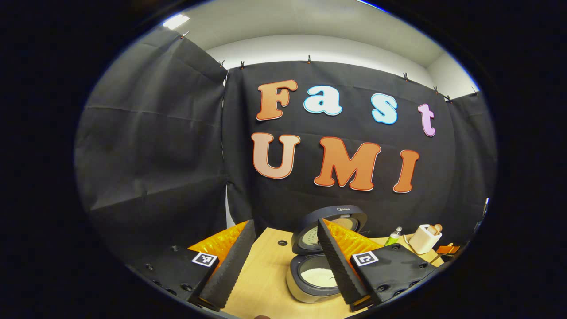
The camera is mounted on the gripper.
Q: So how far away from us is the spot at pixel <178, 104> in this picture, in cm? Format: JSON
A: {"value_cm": 53.9}
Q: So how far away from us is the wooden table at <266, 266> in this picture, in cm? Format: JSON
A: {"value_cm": 46.8}
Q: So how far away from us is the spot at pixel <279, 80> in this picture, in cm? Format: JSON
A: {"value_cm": 83.5}
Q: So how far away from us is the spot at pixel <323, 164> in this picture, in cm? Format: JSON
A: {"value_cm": 78.1}
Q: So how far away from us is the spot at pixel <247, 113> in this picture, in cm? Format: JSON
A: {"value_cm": 91.8}
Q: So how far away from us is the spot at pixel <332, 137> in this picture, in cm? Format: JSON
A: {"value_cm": 75.8}
